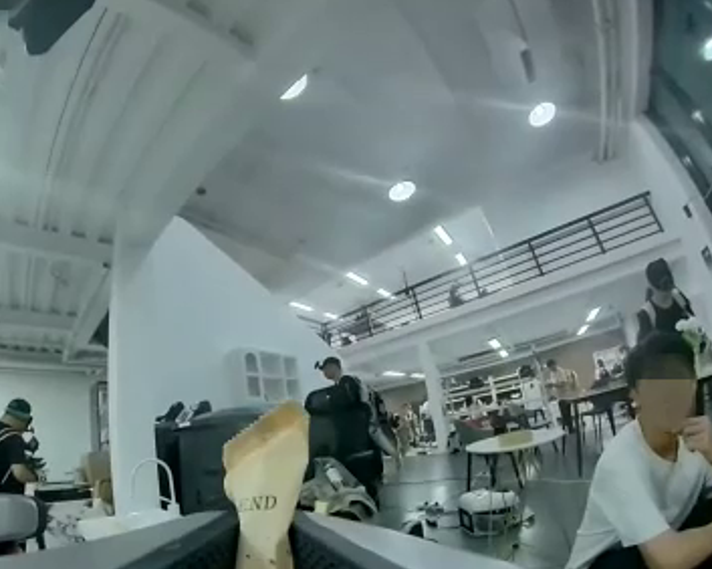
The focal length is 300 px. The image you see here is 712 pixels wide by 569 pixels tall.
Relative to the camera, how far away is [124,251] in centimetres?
204.5

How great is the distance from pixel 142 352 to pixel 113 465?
2.774 ft

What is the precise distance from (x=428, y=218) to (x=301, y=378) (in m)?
5.34

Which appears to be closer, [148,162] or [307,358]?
[148,162]

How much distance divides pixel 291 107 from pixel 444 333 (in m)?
5.33

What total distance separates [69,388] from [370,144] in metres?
7.04

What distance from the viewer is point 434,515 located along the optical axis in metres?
2.29

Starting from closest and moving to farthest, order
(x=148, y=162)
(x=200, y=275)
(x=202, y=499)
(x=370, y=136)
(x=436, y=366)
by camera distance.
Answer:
(x=202, y=499)
(x=148, y=162)
(x=200, y=275)
(x=370, y=136)
(x=436, y=366)

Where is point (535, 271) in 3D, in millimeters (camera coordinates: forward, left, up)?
(6552, -3808, 404)

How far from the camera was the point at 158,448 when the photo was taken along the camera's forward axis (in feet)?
5.84

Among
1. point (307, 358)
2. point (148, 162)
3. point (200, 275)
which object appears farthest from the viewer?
point (307, 358)

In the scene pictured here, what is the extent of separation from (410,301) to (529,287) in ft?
9.72

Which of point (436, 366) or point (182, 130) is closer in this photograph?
point (182, 130)

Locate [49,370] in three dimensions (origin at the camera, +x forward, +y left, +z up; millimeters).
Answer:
(3232, 4914, -1125)

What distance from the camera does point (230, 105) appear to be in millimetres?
1519

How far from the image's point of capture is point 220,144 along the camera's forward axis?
169.0 cm

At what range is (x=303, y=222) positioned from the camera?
7572mm

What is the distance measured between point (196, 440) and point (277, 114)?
532.1cm

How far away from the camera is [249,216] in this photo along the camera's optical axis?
23.022ft

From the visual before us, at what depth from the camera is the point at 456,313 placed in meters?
6.80

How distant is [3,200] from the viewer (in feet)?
4.62

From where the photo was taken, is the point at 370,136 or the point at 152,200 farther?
the point at 370,136

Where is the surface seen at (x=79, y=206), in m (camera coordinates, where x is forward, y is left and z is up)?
(1.862, 2.116, 0.777)
